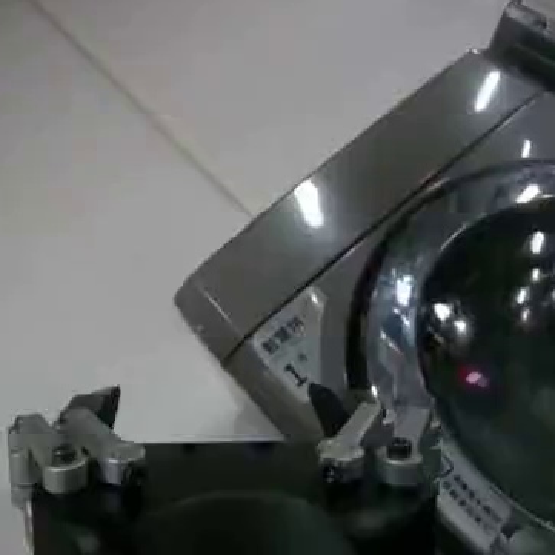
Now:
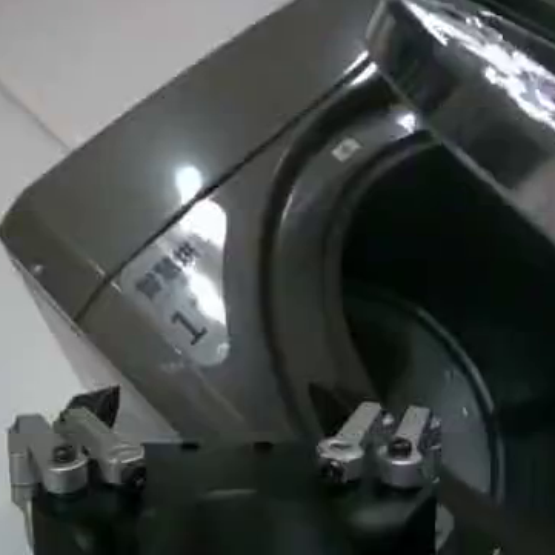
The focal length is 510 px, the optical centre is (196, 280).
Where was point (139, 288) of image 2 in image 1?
[264, 347]
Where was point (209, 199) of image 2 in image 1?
[316, 283]
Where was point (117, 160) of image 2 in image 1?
[252, 253]
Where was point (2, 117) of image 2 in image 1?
[162, 154]
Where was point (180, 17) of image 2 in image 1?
[315, 46]
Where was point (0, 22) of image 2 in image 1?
[159, 67]
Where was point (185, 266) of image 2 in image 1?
[296, 332]
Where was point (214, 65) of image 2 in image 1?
[324, 173]
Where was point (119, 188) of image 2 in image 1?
[253, 274]
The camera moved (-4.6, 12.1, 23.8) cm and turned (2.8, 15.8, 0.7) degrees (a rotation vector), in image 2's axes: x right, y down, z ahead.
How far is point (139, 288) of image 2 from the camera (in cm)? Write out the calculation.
Match in image 1: (264, 347)
Lens distortion: small
Corrected for the turn = (264, 347) rotated by (-2.8, -15.8, -0.7) degrees = (123, 373)
Disparity in y = 373 - 288 = 85 px
Pixels from centre = 373 - 280 = 93 px
Depth = (focal length * move down - pixels from centre * move ahead) / disparity = (510 * 12.1 - 93 * 23.8) / 85 = (6171 - 2213.4) / 85 = 3957.6 / 85 = 46.6 cm
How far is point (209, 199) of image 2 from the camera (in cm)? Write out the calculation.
Match in image 1: (316, 283)
Lens distortion: small
Corrected for the turn = (316, 283) rotated by (-2.8, -15.8, -0.7) degrees = (173, 307)
Disparity in y = 307 - 199 = 108 px
Pixels from centre = 307 - 280 = 27 px
Depth = (focal length * move down - pixels from centre * move ahead) / disparity = (510 * 12.1 - 27 * 23.8) / 108 = (6171 - 642.6) / 108 = 5528.4 / 108 = 51.2 cm
